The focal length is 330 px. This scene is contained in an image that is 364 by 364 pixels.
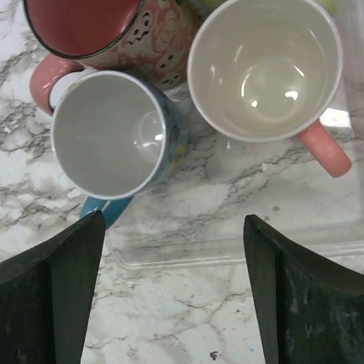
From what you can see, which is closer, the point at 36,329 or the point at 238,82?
the point at 36,329

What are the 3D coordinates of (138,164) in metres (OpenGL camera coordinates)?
(-0.039, 0.016, -0.300)

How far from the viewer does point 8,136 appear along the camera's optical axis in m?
0.364

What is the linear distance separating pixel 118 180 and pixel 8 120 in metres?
0.201

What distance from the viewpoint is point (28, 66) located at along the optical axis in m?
0.347

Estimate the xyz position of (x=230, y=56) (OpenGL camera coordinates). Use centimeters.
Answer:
(3.1, 8.1, -21.0)

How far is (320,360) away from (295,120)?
0.227 metres

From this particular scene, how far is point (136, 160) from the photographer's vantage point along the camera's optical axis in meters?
0.300

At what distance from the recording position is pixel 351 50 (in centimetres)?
25.3

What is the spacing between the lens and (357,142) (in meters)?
0.259

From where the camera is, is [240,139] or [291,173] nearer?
[240,139]

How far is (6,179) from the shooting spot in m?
0.372

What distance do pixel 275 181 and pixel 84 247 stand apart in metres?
0.198

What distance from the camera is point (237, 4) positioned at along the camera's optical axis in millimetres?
178

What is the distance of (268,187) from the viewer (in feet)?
0.932

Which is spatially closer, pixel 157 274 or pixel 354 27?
pixel 354 27

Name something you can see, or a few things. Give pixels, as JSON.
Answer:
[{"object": "clear tray", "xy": [309, 229]}]

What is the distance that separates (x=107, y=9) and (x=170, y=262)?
222 mm
